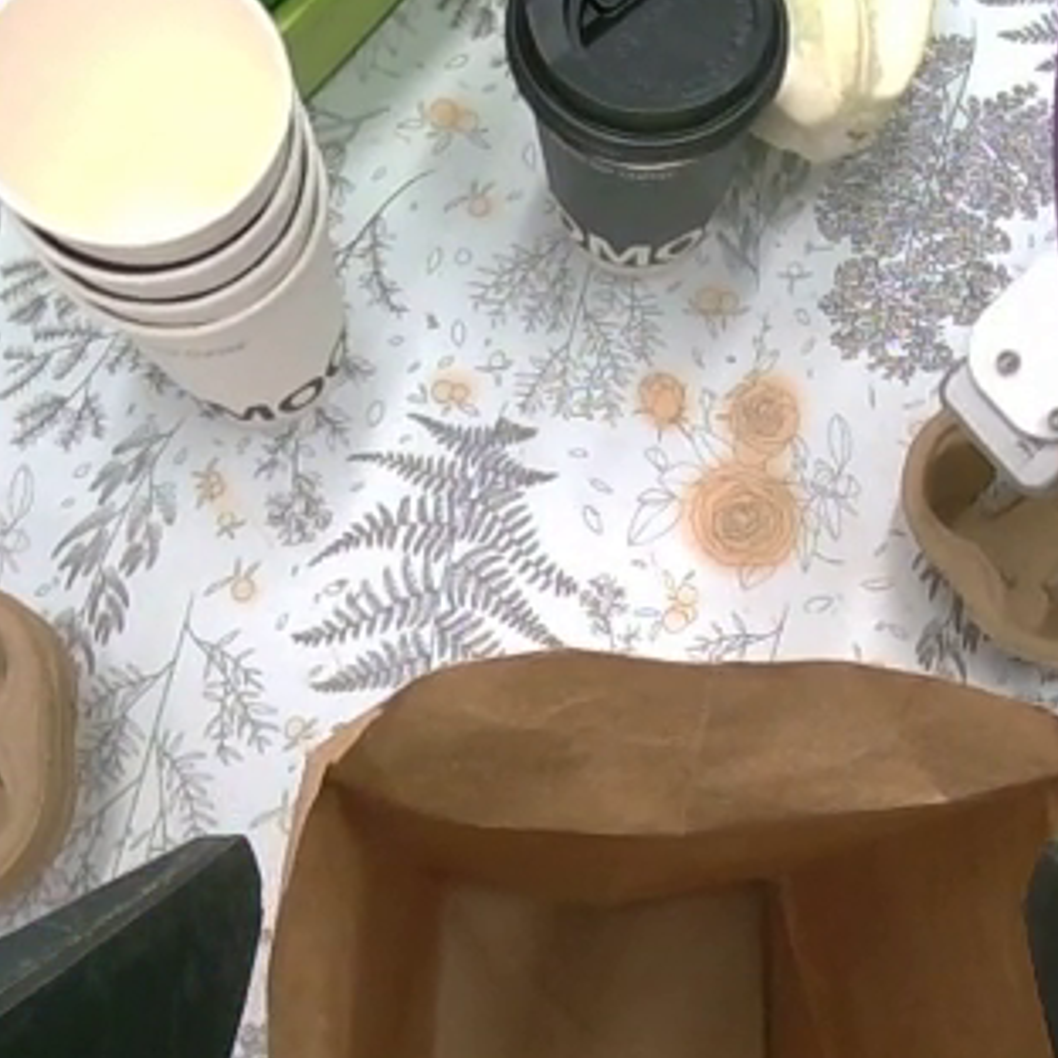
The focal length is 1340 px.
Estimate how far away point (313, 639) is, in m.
0.491
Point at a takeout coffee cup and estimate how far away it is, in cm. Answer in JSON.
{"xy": [127, 93], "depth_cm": 35.3}
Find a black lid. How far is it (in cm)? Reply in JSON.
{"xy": [649, 15], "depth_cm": 41.0}
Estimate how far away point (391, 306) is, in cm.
51.4
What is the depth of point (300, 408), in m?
0.487
